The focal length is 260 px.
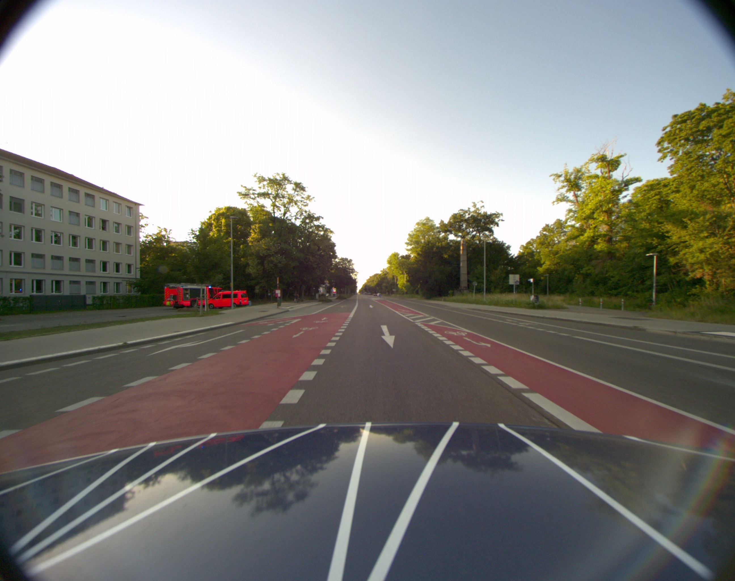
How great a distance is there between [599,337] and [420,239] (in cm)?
5528

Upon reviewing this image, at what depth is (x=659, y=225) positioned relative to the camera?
2205 cm

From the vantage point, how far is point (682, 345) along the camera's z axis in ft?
27.7

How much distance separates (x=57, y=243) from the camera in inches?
1355

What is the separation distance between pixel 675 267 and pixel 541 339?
23058 millimetres

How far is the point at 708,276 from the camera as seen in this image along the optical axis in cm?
1838

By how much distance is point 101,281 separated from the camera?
39.2m

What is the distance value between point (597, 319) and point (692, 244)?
10.4 m

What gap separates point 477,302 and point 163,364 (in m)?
33.0

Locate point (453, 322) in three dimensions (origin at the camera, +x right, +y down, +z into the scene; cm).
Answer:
(466, 164, 1427)

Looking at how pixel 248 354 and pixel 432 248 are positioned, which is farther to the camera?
pixel 432 248

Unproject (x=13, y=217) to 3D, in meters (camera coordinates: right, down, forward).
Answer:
(-41.76, -8.89, 30.34)

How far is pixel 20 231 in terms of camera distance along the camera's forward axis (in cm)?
3426

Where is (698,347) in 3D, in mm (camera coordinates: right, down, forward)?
(10446, 1714, 8188)

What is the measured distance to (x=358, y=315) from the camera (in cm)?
1865

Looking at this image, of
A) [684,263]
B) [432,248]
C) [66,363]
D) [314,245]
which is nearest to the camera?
[66,363]

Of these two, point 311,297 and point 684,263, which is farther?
point 311,297

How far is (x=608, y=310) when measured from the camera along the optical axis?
22171 mm

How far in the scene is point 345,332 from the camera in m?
11.1

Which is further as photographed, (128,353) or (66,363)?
(128,353)

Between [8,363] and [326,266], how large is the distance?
3892 cm

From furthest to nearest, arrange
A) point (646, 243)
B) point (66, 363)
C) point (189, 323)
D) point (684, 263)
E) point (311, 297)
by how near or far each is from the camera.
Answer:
point (311, 297)
point (646, 243)
point (684, 263)
point (189, 323)
point (66, 363)

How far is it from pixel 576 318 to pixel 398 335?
13.2m
